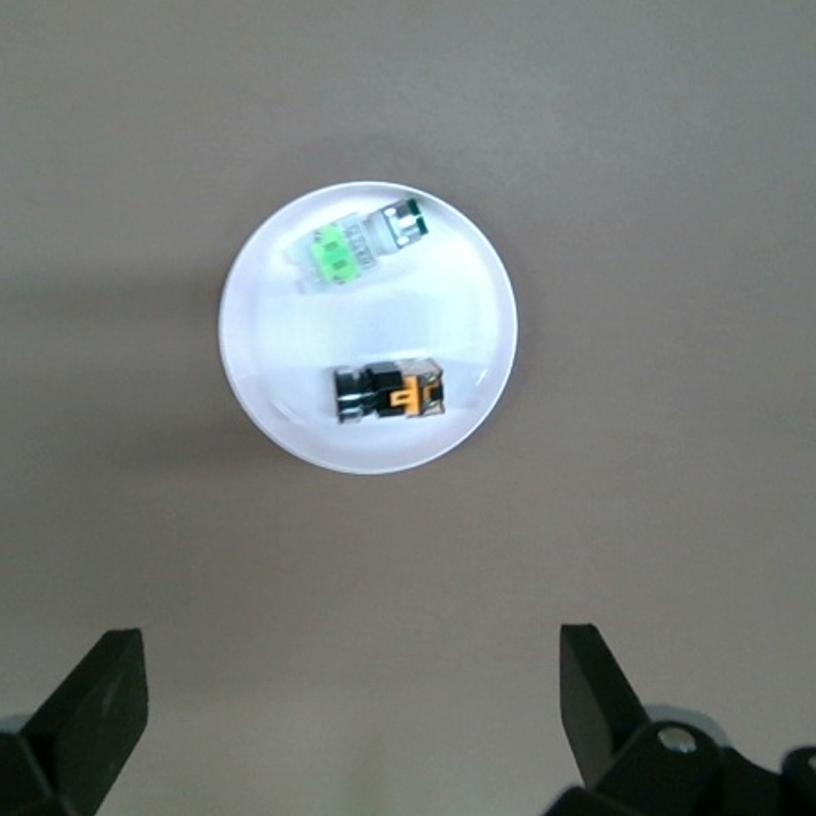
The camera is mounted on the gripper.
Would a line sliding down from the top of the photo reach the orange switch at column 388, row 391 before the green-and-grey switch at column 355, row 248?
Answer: no
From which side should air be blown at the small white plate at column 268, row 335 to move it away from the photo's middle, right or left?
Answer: right
